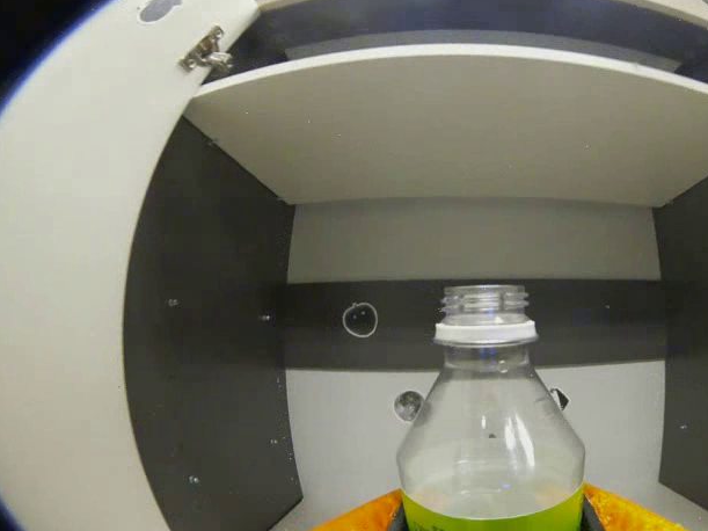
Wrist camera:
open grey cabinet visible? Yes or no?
Yes
